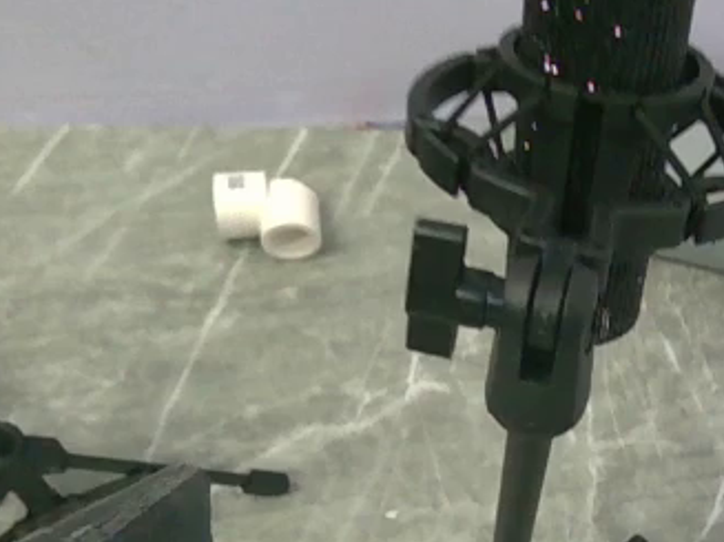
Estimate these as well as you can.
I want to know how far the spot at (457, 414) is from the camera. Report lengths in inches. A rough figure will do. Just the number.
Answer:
20
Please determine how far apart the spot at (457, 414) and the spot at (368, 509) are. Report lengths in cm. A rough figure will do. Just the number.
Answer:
7
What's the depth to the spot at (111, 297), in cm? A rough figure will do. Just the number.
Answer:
57
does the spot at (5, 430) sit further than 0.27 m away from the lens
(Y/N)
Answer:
Y.
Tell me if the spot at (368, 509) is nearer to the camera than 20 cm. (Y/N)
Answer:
N.
